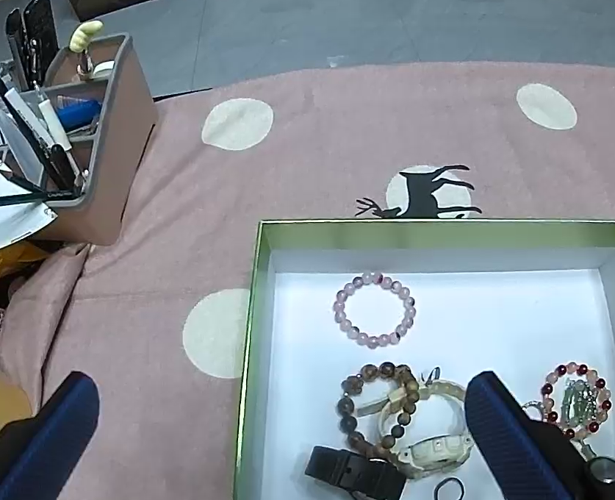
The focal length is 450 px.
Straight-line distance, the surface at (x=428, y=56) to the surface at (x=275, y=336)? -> 1086 millimeters
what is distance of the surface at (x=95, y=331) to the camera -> 327 millimeters
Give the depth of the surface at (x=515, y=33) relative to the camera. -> 1208 millimeters
